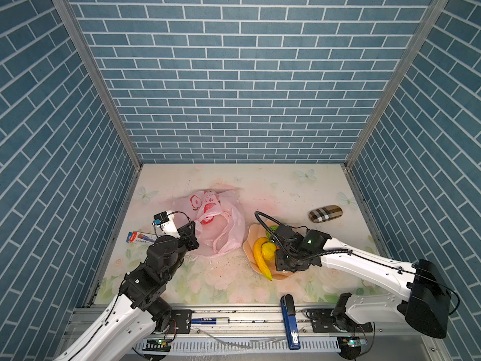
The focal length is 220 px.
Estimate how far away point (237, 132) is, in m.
1.112
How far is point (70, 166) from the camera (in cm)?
75.9
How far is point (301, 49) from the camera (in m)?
0.819
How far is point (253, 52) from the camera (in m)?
0.825
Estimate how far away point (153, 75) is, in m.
0.892
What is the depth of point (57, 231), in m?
0.699
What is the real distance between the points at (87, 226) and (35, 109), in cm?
43.2
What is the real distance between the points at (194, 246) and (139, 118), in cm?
70.8
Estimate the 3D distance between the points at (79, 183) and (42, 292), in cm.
35.0
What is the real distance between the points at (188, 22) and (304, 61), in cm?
44.5
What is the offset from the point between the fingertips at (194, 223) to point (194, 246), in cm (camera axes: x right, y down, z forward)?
1.6, 5.2, -9.4
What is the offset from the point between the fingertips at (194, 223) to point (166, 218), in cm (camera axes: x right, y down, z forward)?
-6.3, -3.1, -10.5
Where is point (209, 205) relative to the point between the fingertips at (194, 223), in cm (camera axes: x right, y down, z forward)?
3.1, -4.4, 14.9
